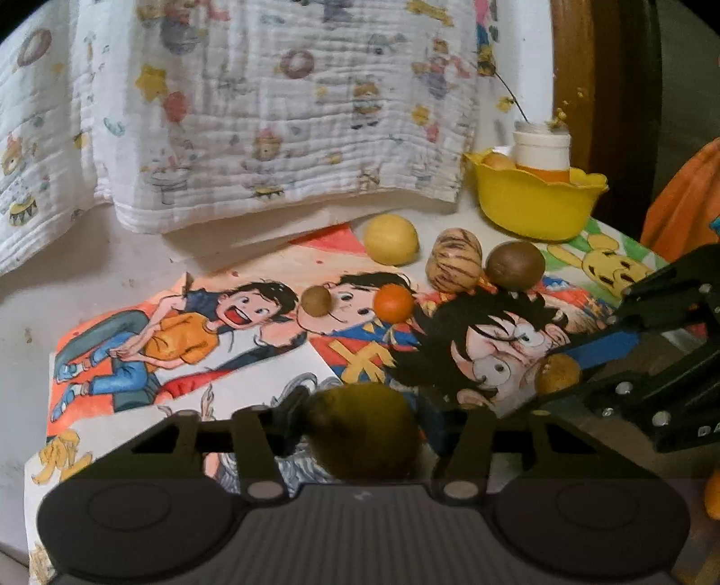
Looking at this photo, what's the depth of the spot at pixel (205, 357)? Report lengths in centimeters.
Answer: 24.6 cm
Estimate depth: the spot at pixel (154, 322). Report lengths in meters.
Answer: 0.277 m
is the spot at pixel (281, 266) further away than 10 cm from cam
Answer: yes
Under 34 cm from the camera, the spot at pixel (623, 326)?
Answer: yes
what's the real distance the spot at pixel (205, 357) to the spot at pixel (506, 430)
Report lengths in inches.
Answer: 9.1 in
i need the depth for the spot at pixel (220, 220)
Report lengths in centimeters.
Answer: 28.9 cm
